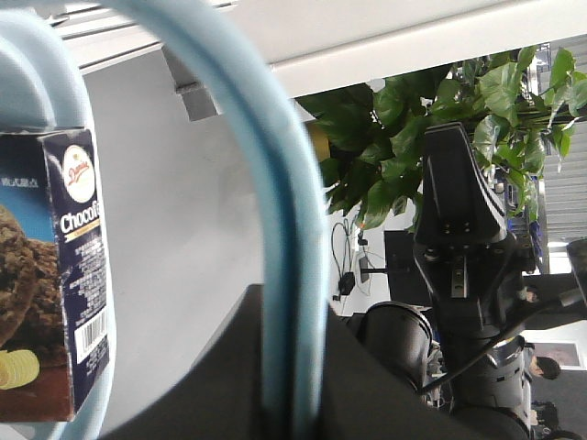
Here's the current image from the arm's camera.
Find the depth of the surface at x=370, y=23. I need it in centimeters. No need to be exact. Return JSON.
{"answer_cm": 127}
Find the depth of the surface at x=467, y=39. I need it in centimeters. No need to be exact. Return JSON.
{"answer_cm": 118}
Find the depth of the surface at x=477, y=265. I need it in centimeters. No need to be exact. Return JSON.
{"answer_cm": 31}
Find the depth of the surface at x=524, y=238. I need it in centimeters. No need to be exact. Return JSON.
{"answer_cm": 31}
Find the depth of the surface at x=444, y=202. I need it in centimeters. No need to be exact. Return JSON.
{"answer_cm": 30}
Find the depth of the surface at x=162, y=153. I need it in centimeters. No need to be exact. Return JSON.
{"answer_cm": 148}
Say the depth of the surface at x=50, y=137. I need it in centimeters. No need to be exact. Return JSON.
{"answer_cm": 19}
